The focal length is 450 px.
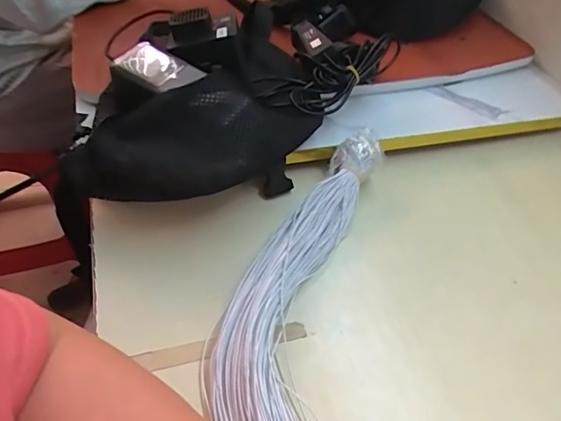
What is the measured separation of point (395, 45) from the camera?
49.5 centimetres

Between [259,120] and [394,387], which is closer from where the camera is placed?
[394,387]

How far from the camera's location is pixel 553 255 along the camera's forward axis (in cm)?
41.9

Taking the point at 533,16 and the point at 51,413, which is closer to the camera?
the point at 51,413

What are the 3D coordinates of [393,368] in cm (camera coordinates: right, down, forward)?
(8.5, 11.9, 34.2)

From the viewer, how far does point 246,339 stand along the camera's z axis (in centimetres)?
30.9

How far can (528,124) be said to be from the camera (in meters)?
0.512

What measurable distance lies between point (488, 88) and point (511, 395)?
1.188 ft

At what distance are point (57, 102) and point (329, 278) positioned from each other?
63.1cm

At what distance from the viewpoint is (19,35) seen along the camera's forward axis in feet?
2.355

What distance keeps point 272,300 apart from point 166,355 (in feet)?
0.283

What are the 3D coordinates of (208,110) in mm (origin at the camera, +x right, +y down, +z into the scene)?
(-61, -84, 382)

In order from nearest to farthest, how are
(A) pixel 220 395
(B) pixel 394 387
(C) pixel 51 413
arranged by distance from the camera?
(C) pixel 51 413 < (A) pixel 220 395 < (B) pixel 394 387

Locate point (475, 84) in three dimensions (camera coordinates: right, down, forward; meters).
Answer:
(0.236, -0.153, 0.548)

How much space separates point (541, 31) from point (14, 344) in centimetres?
65.2

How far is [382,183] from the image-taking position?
1.463 ft

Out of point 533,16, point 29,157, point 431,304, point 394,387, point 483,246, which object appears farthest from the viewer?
point 29,157

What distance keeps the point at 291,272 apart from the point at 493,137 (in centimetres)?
30.3

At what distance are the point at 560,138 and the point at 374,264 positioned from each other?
312mm

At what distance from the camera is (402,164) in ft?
1.547

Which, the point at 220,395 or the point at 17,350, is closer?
the point at 17,350

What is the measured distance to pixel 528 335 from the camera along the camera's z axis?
37.3 centimetres

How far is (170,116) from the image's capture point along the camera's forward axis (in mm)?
382
